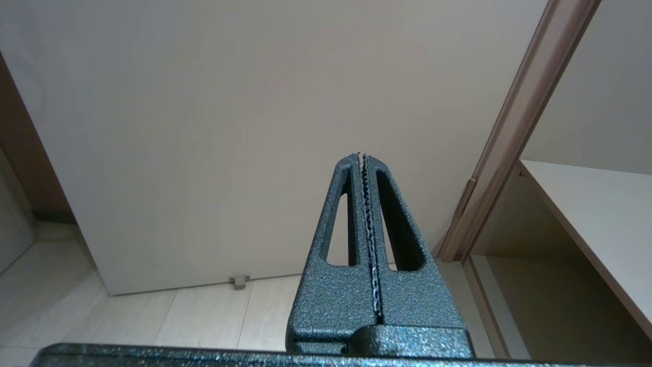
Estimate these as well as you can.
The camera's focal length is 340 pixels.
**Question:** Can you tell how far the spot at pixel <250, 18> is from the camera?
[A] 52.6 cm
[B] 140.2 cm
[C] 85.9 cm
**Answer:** A

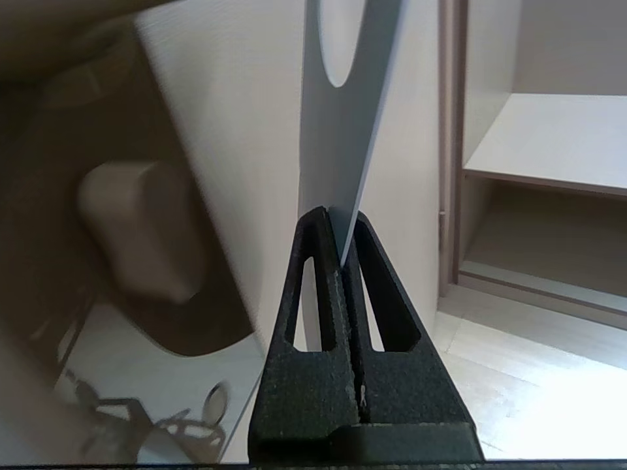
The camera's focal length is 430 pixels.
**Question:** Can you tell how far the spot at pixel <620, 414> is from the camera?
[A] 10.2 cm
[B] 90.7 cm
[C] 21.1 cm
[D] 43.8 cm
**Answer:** B

